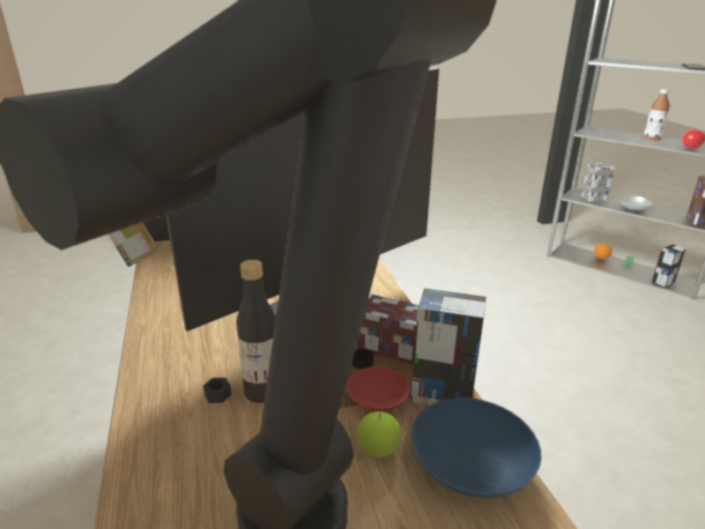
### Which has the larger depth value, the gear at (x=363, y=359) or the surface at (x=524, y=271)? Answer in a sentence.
Between the gear at (x=363, y=359) and the surface at (x=524, y=271), the more distant from the lens is the surface at (x=524, y=271).

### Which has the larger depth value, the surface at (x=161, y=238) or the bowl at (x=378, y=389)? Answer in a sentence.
Between the surface at (x=161, y=238) and the bowl at (x=378, y=389), the more distant from the lens is the surface at (x=161, y=238).

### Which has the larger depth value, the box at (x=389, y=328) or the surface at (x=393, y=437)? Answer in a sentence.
Between the box at (x=389, y=328) and the surface at (x=393, y=437), the more distant from the lens is the box at (x=389, y=328).

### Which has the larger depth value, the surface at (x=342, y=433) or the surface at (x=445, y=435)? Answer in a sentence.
Between the surface at (x=342, y=433) and the surface at (x=445, y=435), the more distant from the lens is the surface at (x=445, y=435).

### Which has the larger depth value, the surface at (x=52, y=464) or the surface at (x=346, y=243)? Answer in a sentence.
Between the surface at (x=52, y=464) and the surface at (x=346, y=243), the more distant from the lens is the surface at (x=52, y=464).

